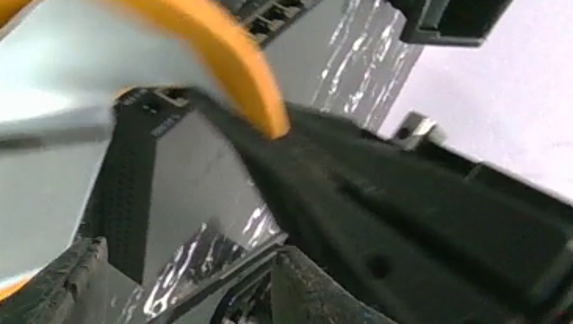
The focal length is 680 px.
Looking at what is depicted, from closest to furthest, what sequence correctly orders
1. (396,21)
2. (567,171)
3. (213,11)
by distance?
(213,11), (396,21), (567,171)

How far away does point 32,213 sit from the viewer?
21.6 cm

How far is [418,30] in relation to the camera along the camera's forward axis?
549mm

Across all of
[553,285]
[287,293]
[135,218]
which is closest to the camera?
[287,293]

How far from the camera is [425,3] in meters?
0.530

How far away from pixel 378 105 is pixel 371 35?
218 mm

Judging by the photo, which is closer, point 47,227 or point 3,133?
point 3,133

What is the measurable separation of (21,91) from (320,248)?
107mm

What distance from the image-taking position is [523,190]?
0.219 meters

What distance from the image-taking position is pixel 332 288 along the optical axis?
11.2 centimetres

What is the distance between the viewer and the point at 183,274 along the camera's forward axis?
45.9 centimetres

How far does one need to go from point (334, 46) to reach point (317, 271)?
0.387 meters

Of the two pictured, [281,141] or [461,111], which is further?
[461,111]

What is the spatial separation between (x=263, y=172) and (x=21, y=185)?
78 mm

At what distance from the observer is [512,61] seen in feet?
2.787

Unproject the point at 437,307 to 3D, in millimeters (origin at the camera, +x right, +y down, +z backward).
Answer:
(44, 43, -206)

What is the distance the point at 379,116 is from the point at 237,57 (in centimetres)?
67.8

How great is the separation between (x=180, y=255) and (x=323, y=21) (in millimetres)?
174

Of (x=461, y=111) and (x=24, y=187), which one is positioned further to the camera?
(x=461, y=111)

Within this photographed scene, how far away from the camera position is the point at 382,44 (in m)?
0.639

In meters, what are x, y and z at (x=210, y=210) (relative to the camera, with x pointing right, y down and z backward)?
(-0.040, 0.025, -0.346)

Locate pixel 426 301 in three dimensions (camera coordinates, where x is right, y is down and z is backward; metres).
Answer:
(0.041, 0.041, -0.207)

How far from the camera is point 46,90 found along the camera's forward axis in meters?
0.189
